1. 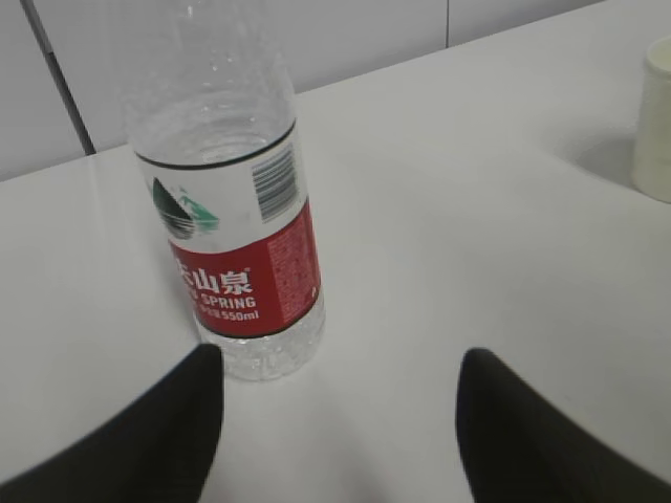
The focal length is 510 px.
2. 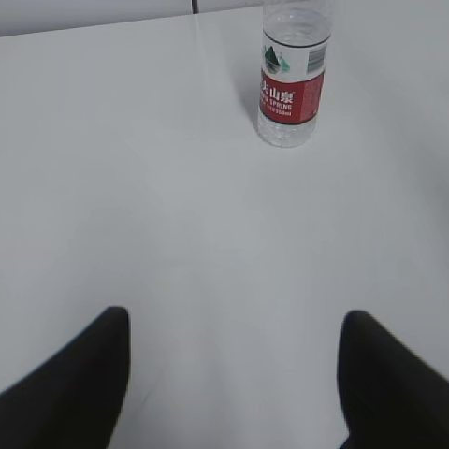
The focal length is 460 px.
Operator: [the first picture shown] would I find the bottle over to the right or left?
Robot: left
